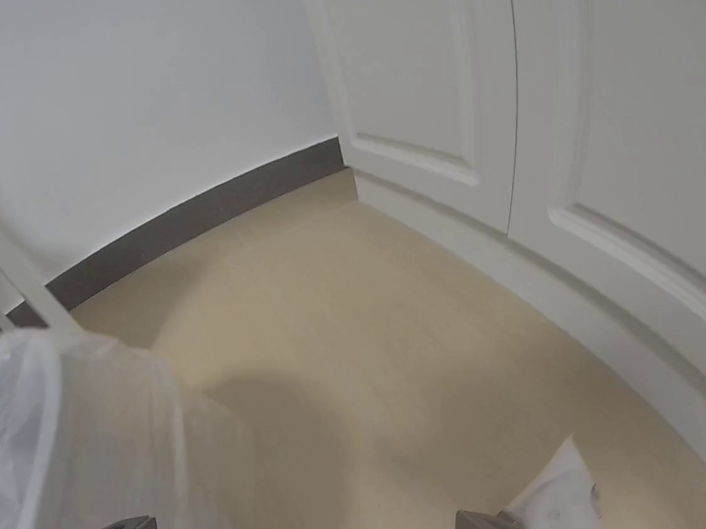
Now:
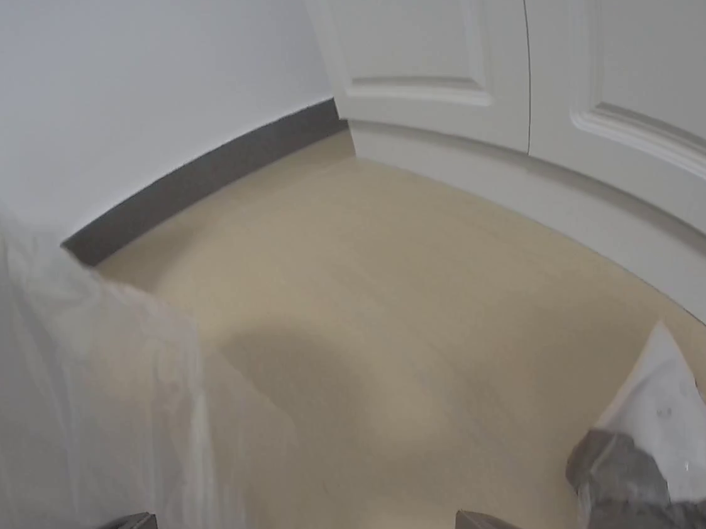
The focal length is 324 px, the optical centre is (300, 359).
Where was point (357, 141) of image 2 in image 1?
[360, 186]
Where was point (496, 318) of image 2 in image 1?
[453, 393]
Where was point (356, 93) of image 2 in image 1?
[360, 146]
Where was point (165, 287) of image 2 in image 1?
[174, 323]
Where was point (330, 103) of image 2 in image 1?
[336, 145]
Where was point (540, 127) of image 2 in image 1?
[520, 215]
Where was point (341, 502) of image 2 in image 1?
out of view
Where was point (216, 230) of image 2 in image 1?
[223, 268]
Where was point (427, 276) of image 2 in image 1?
[401, 345]
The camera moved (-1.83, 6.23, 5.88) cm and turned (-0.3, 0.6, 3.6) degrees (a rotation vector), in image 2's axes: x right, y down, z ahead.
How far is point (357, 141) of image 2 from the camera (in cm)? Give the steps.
Match in image 1: (360, 186)
Lens distortion: too large to triangulate
Depth ≈ 56.4 cm
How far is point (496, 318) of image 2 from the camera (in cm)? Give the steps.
Match in image 1: (453, 393)
Lens distortion: too large to triangulate
Depth ≈ 26.8 cm
